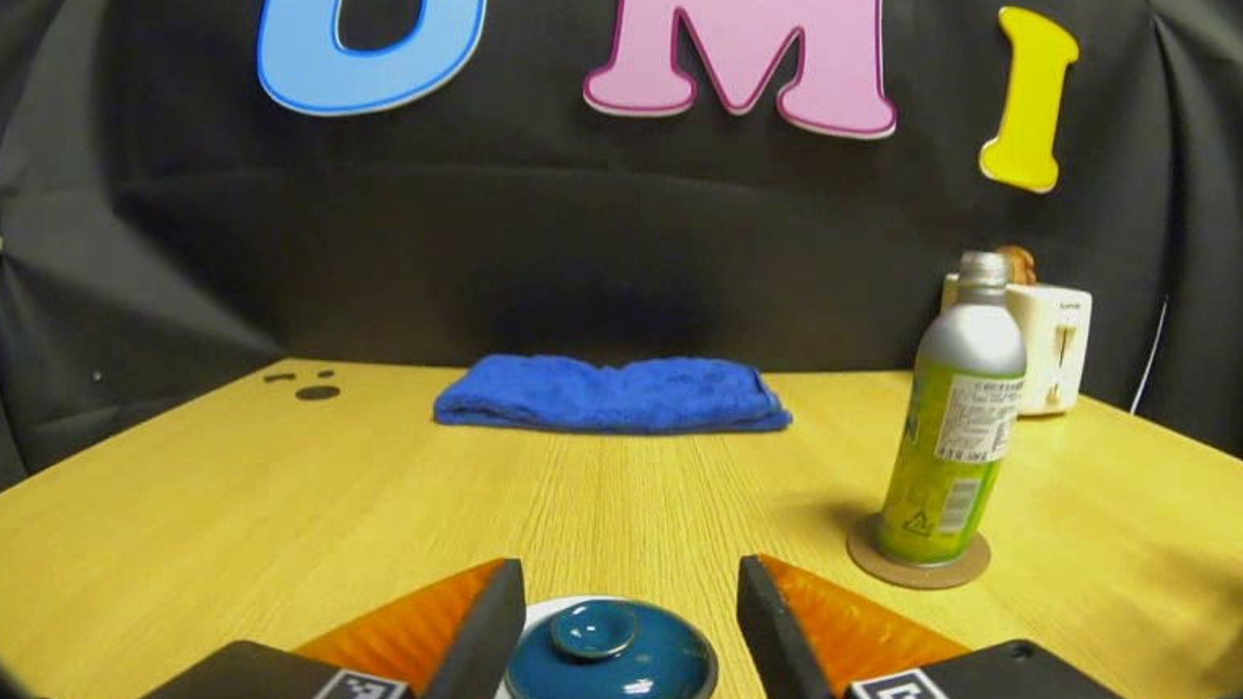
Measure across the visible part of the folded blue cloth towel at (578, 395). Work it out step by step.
True size ≈ 33.6 cm
Edge pixels: (442, 394), (777, 398)
Size in the image = √((777 − 442)² + (398 − 394)²) = 335 px
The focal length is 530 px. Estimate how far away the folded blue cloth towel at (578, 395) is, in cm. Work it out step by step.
Distance from the camera = focal length × true size ÷ size in the image = 530 × 33.6 ÷ 335 = 53.2 cm
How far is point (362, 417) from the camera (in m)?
0.478
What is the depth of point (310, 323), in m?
0.618
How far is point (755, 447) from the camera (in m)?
0.454
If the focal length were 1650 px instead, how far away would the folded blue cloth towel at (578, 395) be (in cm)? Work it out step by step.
Distance from the camera = focal length × true size ÷ size in the image = 1650 × 33.6 ÷ 335 = 165.5 cm
